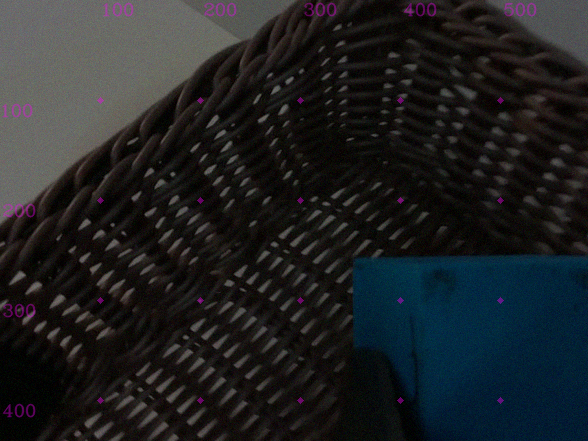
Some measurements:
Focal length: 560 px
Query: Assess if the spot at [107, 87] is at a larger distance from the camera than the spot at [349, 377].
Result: yes
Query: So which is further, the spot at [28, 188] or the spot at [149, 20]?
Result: spot at [149, 20]
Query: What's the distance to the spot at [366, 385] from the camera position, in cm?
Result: 9.6
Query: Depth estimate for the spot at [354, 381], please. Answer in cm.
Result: 9.8
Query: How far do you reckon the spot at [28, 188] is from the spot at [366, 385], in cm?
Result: 42.8
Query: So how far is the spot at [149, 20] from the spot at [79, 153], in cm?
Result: 15.8
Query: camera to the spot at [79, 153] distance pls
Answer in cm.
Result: 47.3
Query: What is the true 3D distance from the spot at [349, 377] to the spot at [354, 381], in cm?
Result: 0.3
